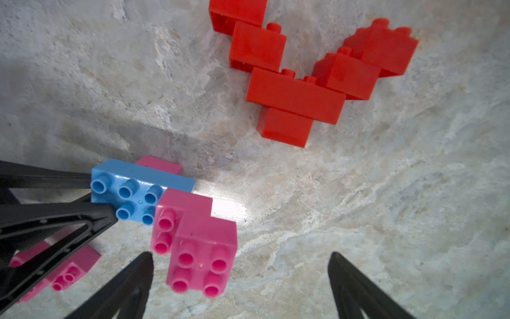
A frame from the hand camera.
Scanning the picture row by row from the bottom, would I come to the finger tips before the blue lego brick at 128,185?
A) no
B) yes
B)
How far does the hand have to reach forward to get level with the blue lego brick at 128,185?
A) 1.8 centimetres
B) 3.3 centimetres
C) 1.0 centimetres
B)
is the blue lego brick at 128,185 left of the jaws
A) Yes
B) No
A)
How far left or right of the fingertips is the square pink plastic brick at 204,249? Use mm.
20 millimetres left
